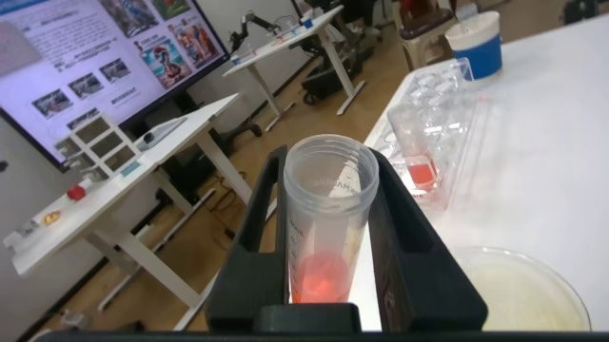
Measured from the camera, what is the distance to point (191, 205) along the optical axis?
2682 millimetres

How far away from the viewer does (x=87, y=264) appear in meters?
2.669

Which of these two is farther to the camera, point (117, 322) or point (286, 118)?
point (286, 118)

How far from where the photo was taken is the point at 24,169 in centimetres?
232.4

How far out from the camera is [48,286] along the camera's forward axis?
2464mm

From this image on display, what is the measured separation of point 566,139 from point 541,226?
132 mm

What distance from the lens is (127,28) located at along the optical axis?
101.57 inches

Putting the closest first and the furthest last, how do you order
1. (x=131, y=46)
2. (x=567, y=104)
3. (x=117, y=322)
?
(x=567, y=104) → (x=117, y=322) → (x=131, y=46)

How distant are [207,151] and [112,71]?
4.934ft

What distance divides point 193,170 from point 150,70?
0.976 metres

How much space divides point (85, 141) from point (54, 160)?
97.4cm

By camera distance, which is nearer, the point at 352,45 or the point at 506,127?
the point at 506,127

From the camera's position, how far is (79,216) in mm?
1274

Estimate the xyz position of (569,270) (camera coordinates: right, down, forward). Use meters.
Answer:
(0.212, 0.079, 0.239)

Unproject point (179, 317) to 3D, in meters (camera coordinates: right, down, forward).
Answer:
(-0.621, 0.766, 1.581)

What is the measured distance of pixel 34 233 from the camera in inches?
56.99

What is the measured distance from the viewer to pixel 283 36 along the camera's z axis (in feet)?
9.298

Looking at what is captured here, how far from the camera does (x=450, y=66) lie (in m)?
0.466

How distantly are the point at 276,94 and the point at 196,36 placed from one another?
147.9cm

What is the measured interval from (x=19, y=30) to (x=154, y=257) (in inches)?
77.81

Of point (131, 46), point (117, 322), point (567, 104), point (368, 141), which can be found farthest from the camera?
point (131, 46)

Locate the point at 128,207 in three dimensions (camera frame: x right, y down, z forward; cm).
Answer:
(-162.2, 35.7, 291.3)

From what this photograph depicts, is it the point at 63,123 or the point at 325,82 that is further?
the point at 325,82
